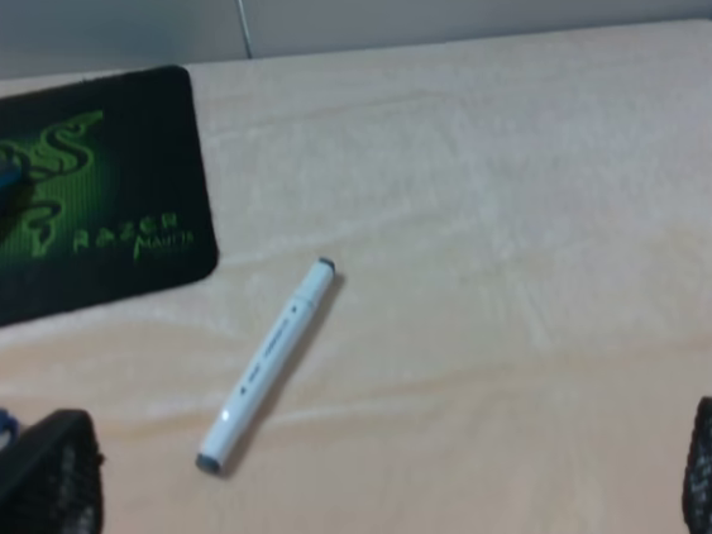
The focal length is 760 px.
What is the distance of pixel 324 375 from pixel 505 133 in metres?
0.240

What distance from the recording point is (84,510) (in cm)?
11.4

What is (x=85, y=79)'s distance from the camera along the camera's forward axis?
0.626 metres

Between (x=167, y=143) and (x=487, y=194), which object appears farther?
(x=167, y=143)

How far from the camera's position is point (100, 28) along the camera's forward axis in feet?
1.988

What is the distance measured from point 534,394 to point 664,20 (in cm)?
38.6

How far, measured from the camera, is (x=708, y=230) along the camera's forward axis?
49.2cm

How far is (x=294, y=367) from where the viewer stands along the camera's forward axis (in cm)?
44.7

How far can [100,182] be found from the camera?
54.3 cm

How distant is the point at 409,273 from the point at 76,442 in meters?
0.384

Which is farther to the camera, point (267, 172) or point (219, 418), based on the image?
point (267, 172)

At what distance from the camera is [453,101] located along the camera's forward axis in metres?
0.592

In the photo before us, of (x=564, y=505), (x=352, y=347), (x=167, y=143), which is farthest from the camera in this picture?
(x=167, y=143)

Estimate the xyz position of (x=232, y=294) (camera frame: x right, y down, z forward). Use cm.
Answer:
(-7.9, 1.7, 48.6)

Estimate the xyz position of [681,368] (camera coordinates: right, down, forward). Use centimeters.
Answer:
(18.2, 5.7, 42.9)

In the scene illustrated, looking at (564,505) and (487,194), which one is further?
(487,194)

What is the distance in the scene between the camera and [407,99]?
598 millimetres

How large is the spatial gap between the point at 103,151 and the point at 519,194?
302mm

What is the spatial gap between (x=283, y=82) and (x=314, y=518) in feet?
1.185

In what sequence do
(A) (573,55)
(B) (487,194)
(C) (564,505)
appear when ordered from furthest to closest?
(A) (573,55) > (B) (487,194) > (C) (564,505)

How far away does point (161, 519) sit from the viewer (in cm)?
39.5

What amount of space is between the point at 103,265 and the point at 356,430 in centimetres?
20.5

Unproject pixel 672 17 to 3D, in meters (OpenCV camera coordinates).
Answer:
(0.264, -0.209, 0.641)
